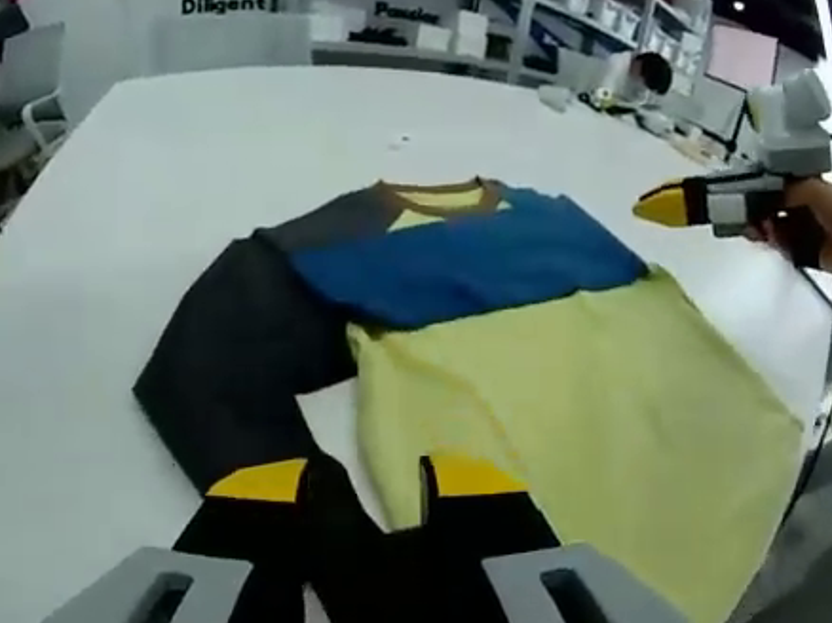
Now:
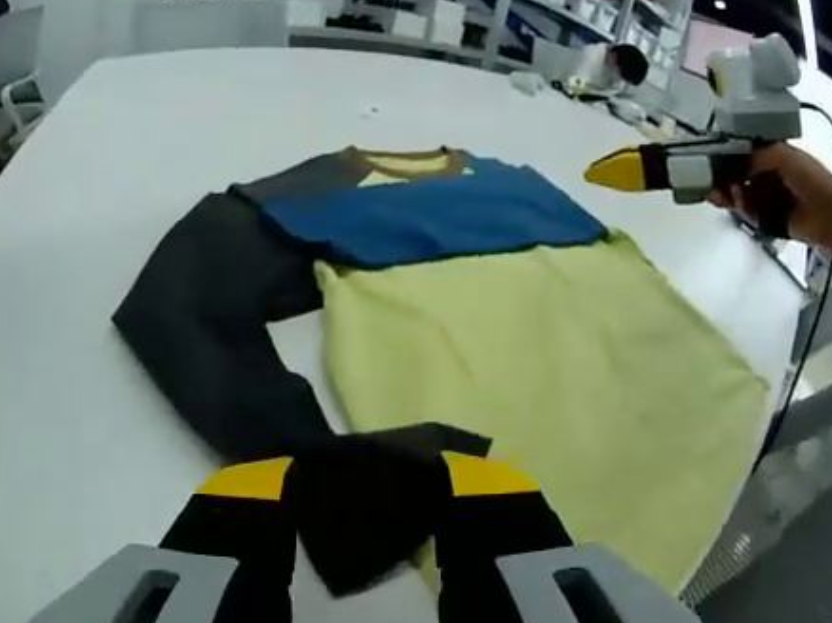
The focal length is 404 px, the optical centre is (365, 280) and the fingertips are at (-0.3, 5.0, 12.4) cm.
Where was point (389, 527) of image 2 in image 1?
[414, 610]
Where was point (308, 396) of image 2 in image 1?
[344, 481]
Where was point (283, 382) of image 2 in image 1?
[316, 464]
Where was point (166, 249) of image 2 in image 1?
[188, 308]
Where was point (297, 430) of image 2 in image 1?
[329, 520]
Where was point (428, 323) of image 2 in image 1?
[464, 388]
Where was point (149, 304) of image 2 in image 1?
[171, 373]
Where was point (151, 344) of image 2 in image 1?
[173, 419]
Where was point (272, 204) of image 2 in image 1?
[300, 253]
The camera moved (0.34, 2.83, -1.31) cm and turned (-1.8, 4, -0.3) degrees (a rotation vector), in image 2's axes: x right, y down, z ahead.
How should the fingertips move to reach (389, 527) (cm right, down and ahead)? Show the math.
Match in image 1: (414, 610)
Lens distortion: too large to triangulate
Estimated depth: about 12.5 cm
Right of the camera: about 0.9 cm
Down from the camera: about 8.8 cm
Offset = (right, down, depth) - fingertips = (0.9, 8.8, 12.5) - (-0.3, 5.0, 12.4) = (1.2, 3.8, 0.1) cm
Between the fingers? no
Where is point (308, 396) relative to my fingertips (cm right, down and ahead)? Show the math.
Match in image 1: (344, 481)
Lens distortion: too large to triangulate
Estimated depth: about 17.4 cm
Right of the camera: about -2.6 cm
Down from the camera: about 5.2 cm
Offset = (right, down, depth) - fingertips = (-2.6, 5.2, 17.4) - (-0.3, 5.0, 12.4) = (-2.3, 0.2, 5.0) cm
Between the fingers? no
